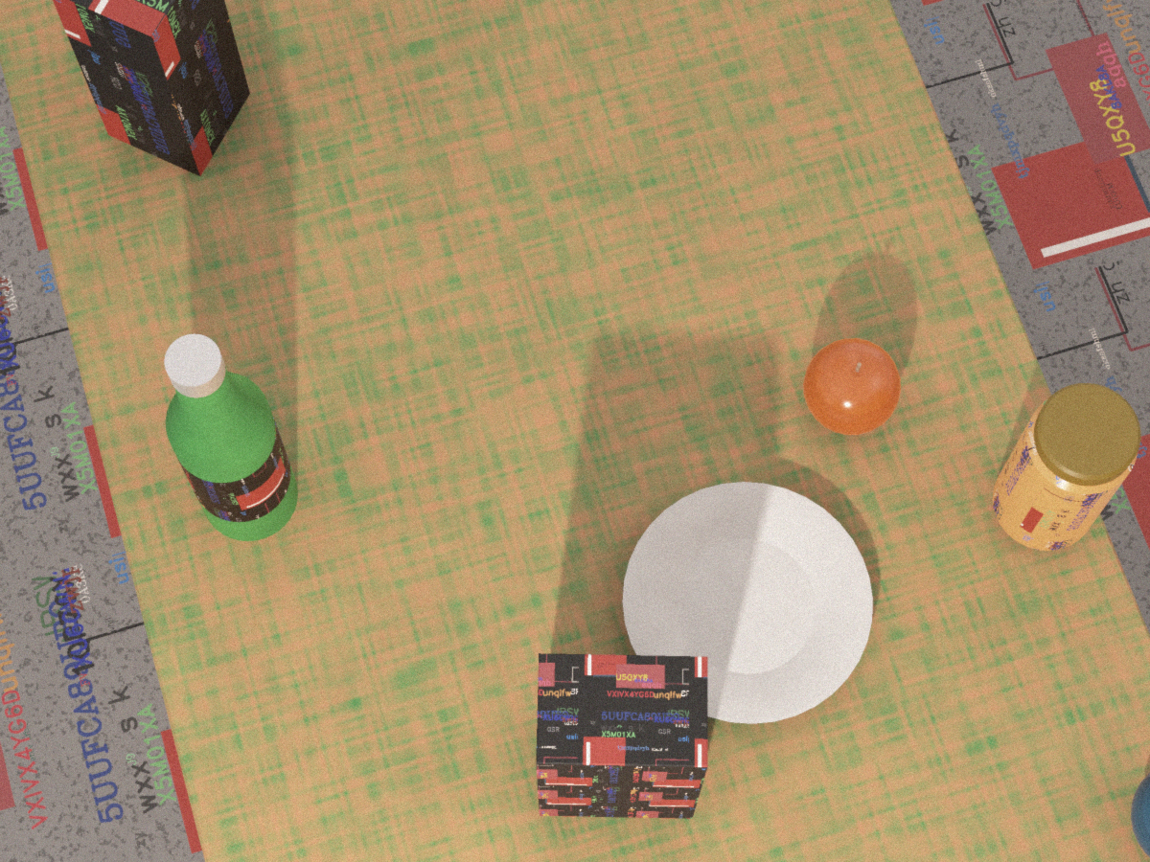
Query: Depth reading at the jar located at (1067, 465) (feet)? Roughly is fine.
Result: about 4 ft
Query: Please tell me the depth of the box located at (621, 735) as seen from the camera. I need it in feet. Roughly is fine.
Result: about 4 ft
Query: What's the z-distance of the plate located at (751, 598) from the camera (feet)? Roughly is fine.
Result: about 5 ft
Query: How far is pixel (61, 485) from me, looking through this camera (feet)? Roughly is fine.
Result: about 7 ft
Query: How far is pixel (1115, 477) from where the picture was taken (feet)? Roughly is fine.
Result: about 4 ft
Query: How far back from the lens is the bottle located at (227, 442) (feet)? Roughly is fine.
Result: about 4 ft
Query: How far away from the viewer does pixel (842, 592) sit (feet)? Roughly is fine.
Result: about 5 ft
